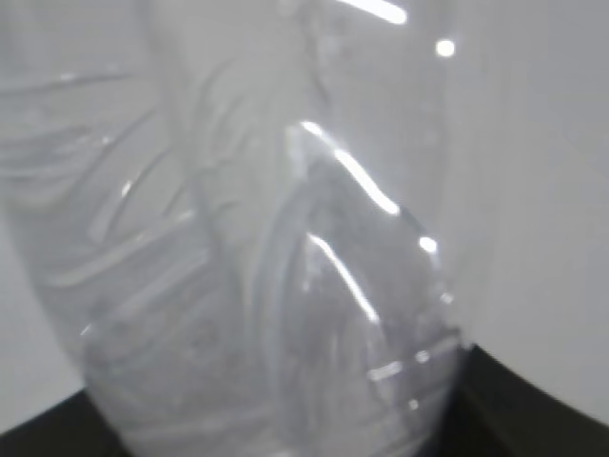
How do point x=586, y=360 and point x=555, y=30 compare, which is closer to the camera?

Point x=586, y=360

Measure how far point x=575, y=242 and point x=554, y=273 are from each other. In m, please.

0.023 m

Please tell me the depth of point x=569, y=382 as seen from the camera. In m, please.

0.274 m

Can you measure point x=586, y=360 to point x=555, y=30 (m)?

0.217 m

Checking: how far is point x=544, y=304 from point x=569, y=382 (m)?

0.045 m

Tell me the distance between the camera and point x=575, y=359. In m, please.

0.276 m

